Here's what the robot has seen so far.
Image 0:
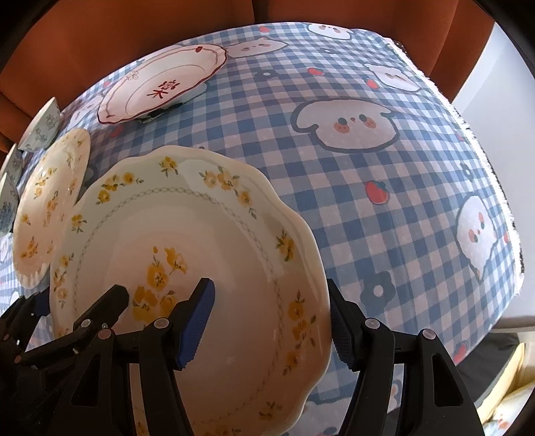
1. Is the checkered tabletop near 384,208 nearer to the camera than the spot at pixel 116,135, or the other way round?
the checkered tabletop near 384,208
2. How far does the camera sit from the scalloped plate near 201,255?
about 129 mm
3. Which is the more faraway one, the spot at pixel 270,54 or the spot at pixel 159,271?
the spot at pixel 270,54
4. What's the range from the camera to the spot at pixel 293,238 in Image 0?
about 104 mm
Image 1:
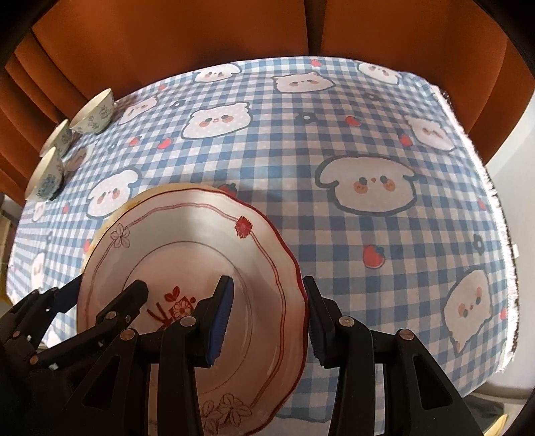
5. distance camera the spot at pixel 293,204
about 196 mm
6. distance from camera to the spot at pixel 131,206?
about 135 mm
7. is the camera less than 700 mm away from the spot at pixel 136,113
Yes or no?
yes
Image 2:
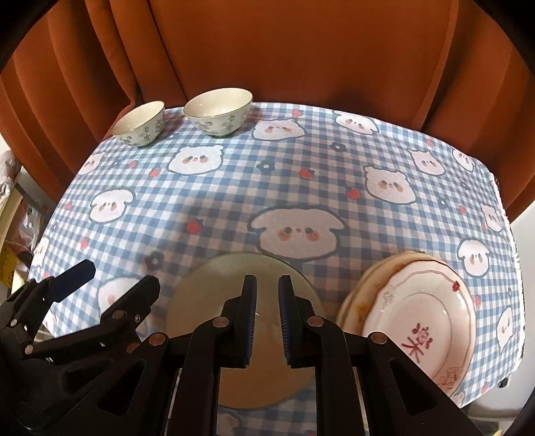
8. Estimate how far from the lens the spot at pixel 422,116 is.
about 332 mm
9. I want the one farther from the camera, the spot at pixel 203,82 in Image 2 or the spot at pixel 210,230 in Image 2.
the spot at pixel 203,82 in Image 2
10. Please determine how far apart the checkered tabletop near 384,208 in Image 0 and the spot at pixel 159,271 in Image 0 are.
about 178 mm
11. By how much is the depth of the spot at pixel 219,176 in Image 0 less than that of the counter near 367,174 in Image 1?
80 mm
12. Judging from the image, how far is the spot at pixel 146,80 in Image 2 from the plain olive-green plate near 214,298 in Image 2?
about 537 mm
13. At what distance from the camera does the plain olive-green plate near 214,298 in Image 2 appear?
about 150 mm
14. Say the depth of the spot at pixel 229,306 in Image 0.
about 117 mm
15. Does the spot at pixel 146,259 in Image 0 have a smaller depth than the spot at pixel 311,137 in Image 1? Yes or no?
yes
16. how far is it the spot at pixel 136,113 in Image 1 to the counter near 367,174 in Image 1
about 435 mm
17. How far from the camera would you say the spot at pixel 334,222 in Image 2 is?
about 265 mm
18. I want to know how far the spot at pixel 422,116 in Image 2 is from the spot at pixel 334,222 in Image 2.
about 398 mm
